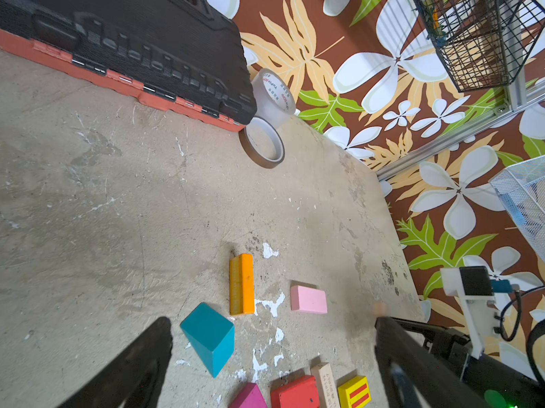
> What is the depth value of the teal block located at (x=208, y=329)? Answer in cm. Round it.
21
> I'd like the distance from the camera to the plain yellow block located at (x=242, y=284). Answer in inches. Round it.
10
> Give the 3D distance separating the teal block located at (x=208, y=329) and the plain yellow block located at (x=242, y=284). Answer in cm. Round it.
5
